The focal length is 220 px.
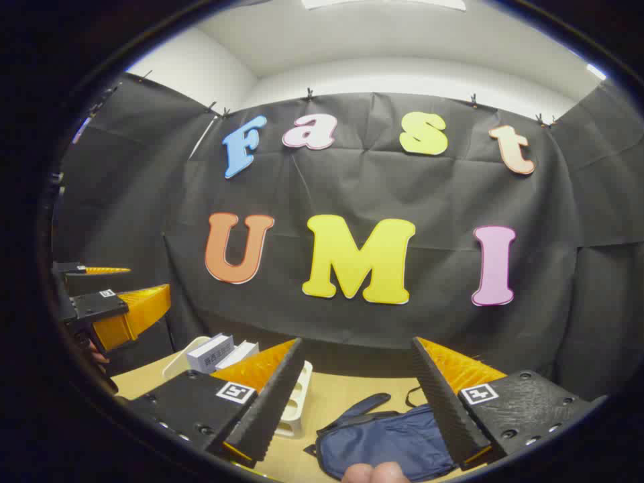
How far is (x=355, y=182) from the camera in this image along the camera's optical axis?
77.6 cm

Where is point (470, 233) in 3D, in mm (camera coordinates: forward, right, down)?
(613, 485, -42)

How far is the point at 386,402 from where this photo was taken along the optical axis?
1.624 feet

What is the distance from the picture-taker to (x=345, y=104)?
0.860m

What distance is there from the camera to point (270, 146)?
2.966 ft

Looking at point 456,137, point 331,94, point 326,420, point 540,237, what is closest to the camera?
point 326,420

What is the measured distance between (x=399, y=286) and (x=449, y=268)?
0.176 metres

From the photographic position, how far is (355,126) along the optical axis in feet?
2.700

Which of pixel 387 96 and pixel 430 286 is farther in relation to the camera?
pixel 387 96

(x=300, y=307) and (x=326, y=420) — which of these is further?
(x=300, y=307)

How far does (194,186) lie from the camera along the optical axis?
993mm

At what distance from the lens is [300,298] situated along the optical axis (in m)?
0.763

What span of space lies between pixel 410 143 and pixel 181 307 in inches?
53.03

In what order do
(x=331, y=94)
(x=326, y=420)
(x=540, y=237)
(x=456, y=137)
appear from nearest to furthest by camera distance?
(x=326, y=420) < (x=540, y=237) < (x=456, y=137) < (x=331, y=94)

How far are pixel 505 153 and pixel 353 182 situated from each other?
66.1cm

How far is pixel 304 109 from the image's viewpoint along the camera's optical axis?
2.960ft

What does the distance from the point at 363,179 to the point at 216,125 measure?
1.041 metres

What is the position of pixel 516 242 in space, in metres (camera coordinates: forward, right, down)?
(0.544, 0.662, -0.018)

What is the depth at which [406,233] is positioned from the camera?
2.222 feet

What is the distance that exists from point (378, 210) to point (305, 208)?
0.264 meters

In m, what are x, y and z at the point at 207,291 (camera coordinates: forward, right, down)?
(0.856, -0.511, 0.229)

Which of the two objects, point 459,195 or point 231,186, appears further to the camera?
point 231,186

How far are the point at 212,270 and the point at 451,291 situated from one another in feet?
3.018
